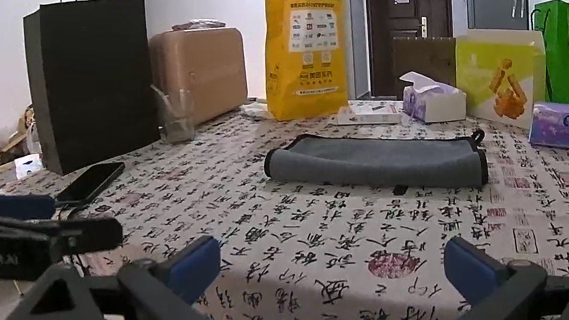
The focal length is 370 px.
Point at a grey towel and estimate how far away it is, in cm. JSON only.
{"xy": [311, 158], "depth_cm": 49.9}
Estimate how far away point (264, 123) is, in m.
0.859
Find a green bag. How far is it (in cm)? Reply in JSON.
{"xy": [562, 22], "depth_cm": 64.3}
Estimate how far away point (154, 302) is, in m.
0.068
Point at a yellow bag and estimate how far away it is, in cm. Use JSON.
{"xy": [306, 63], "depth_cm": 82.4}
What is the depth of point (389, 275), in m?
0.297
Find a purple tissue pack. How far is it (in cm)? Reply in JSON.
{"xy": [557, 124], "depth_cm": 55.1}
